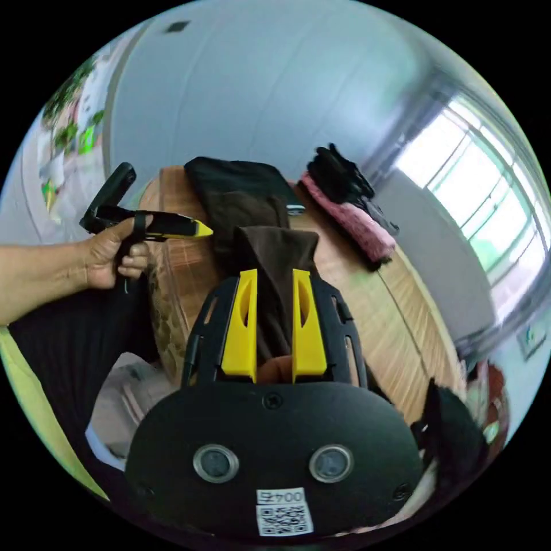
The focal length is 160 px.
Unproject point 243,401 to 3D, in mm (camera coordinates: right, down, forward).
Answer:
(-11, 40, 44)

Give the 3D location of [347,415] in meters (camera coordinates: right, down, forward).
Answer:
(0.023, 0.045, 0.038)

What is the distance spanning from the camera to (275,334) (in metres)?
0.286

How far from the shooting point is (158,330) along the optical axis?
28.6 cm

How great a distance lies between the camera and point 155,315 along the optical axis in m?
0.289

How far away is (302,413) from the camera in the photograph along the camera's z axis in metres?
0.041

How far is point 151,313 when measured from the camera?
292mm

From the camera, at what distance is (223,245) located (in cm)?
34.2

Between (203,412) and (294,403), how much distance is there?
0.031m

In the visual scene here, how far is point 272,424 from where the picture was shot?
0.038m

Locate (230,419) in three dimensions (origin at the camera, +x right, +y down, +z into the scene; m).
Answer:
(-0.015, 0.045, 0.038)

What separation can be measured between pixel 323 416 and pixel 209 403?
3.8cm

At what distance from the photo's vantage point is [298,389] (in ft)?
0.156

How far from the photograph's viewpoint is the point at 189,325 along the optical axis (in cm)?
25.9
